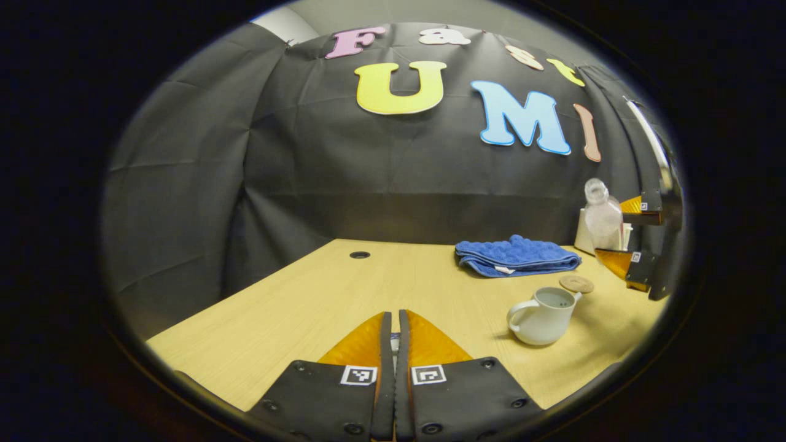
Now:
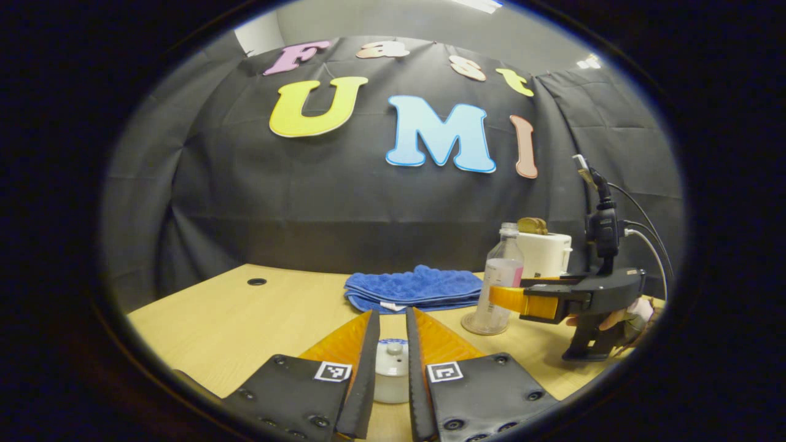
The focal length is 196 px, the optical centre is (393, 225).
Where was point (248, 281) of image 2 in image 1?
[350, 254]
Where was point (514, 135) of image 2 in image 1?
[580, 122]
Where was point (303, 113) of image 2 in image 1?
[392, 92]
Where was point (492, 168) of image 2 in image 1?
[568, 151]
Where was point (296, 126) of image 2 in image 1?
[389, 104]
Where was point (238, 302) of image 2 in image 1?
[351, 274]
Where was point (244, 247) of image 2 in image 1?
[335, 223]
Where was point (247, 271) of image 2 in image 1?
[344, 245]
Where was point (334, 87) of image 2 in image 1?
[415, 70]
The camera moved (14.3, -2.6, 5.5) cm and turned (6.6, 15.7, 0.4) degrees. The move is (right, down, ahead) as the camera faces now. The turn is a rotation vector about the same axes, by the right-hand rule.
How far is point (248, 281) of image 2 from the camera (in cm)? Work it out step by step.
In image 1: (350, 254)
Lens distortion: too large to triangulate
Depth by eye ≈ 42.4 cm
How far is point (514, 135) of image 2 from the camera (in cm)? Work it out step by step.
In image 1: (580, 122)
Lens distortion: too large to triangulate
Depth by eye ≈ 61.3 cm
